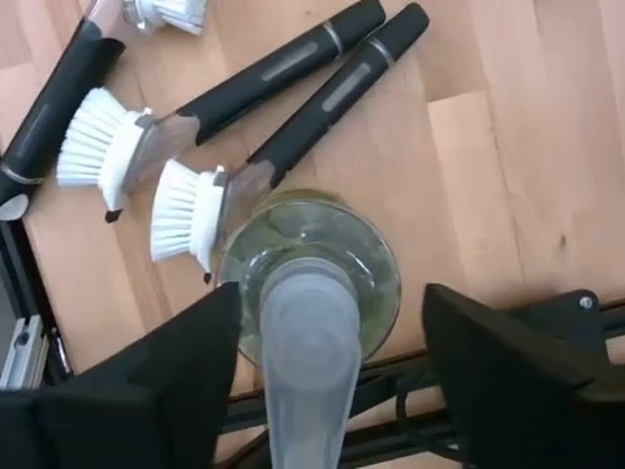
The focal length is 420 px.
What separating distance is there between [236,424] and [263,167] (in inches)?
8.16

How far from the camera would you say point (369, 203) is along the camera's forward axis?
32.9 cm

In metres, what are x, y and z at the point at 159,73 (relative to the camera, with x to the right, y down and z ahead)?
(-0.117, -0.123, 0.315)

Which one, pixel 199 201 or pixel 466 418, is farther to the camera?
pixel 199 201

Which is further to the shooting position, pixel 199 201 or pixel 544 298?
pixel 544 298

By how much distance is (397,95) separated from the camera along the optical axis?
319 millimetres

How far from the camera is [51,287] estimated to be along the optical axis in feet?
1.098

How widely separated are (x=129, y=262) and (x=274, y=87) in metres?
0.178

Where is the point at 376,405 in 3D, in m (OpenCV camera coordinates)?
(0.052, 0.139, 0.344)

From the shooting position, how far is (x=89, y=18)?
0.279 metres

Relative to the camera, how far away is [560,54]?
1.039 feet

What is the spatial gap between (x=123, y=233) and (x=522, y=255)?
1.037 ft

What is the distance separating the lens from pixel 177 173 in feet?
0.954

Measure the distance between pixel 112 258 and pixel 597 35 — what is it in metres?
0.408

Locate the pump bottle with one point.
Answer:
(304,282)

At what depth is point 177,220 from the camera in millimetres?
290

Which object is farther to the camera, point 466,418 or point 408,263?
point 408,263

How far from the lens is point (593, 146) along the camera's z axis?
32.5 centimetres
